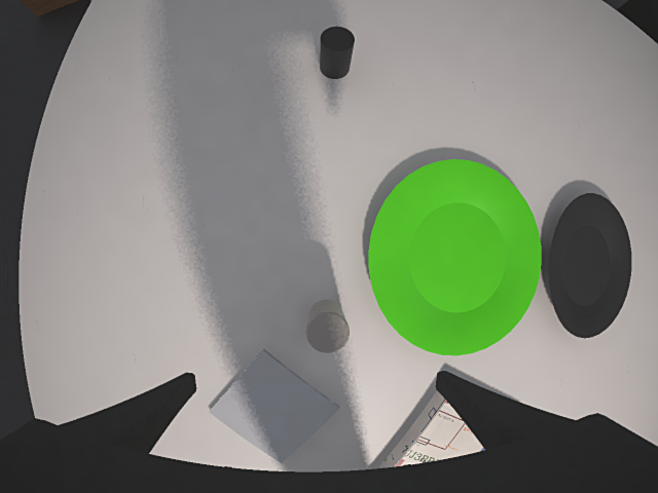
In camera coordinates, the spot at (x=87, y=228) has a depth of 0.290 m.
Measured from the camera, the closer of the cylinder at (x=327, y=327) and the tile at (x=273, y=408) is the cylinder.
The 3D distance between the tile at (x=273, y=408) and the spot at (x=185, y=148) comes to 0.286 m.
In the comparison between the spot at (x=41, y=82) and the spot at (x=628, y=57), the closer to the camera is the spot at (x=628, y=57).
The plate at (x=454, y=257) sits 0.300 m from the camera.
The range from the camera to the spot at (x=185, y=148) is 0.296 m.
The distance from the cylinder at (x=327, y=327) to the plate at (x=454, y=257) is 0.152 m.
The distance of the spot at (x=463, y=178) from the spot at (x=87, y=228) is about 0.419 m.
